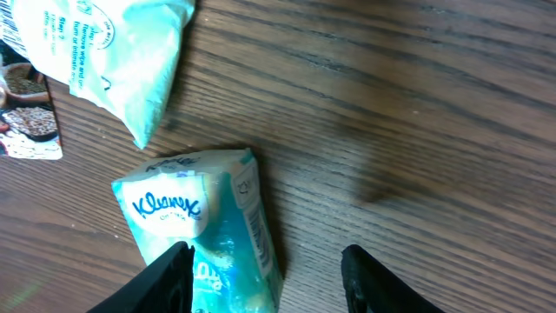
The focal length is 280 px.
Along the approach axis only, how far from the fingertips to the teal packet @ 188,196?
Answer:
10 mm
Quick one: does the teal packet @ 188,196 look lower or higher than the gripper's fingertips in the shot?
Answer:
higher
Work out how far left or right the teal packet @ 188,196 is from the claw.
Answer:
left: 30 mm
